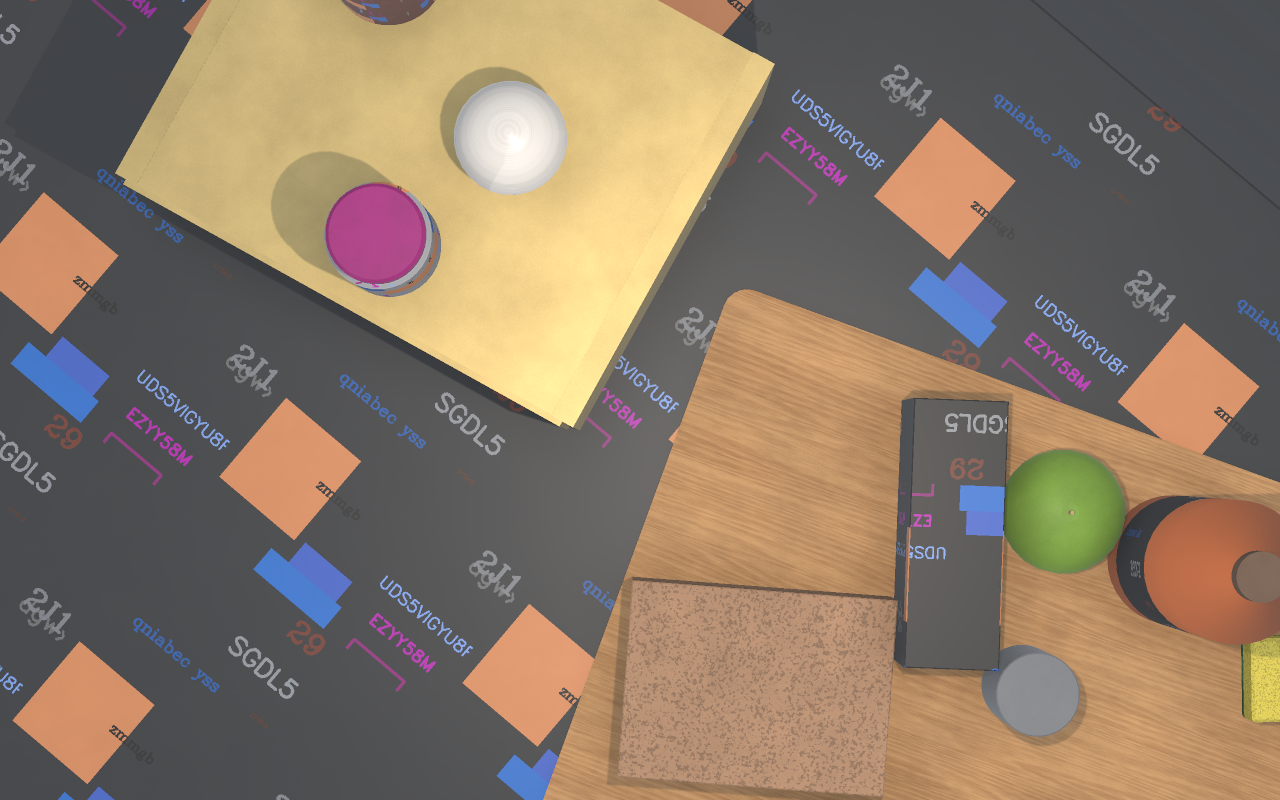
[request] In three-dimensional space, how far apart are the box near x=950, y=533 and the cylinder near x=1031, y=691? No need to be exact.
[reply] around 0.1 metres
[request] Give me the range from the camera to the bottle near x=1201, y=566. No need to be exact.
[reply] around 1.9 metres
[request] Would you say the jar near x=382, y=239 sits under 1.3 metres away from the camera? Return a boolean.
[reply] false
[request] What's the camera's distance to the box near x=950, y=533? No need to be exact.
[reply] around 2.0 metres
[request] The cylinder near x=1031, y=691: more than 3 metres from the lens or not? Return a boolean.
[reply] false
